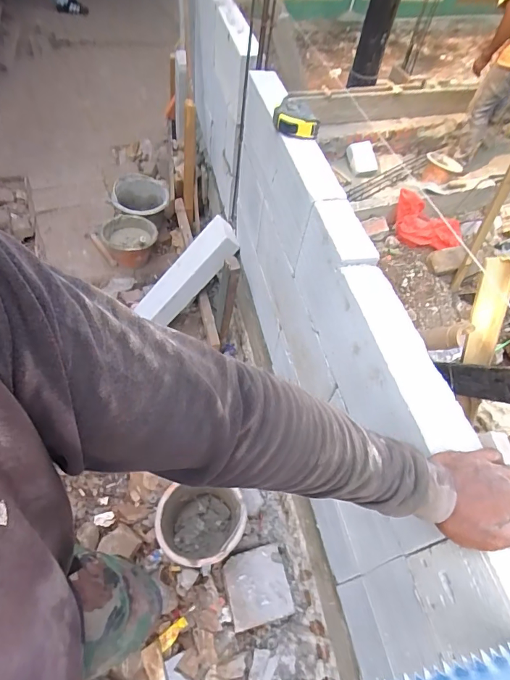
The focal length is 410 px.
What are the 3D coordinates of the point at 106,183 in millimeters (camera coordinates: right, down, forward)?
(-882, -929, 2418)

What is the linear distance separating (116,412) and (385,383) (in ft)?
1.510

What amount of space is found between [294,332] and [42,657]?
0.813 metres

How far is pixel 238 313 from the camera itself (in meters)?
1.714

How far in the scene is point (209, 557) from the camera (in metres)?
1.132

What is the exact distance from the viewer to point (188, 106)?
5.669ft

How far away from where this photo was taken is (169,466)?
316mm

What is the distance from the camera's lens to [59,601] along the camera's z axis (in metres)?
0.297

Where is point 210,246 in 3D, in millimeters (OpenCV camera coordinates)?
(-186, -391, 1694)

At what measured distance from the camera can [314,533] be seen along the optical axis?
3.516ft

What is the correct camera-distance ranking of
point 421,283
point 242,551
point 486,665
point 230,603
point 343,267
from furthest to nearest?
point 421,283 → point 242,551 → point 230,603 → point 343,267 → point 486,665

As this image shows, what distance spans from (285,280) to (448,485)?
27.98 inches

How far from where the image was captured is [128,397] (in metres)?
0.253

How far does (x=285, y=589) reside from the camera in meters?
1.204

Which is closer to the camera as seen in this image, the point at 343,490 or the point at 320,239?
the point at 343,490

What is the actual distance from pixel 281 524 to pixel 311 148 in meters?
1.106

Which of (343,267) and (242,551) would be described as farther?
(242,551)

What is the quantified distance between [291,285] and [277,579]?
87.2cm

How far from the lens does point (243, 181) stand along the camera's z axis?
142.7 cm

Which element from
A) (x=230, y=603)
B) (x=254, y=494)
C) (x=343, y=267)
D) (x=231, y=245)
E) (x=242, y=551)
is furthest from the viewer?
(x=231, y=245)

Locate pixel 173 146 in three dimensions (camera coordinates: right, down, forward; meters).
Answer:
(-0.497, -1.183, 2.478)

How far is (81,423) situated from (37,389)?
4.2 cm

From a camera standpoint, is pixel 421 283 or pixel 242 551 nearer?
pixel 242 551
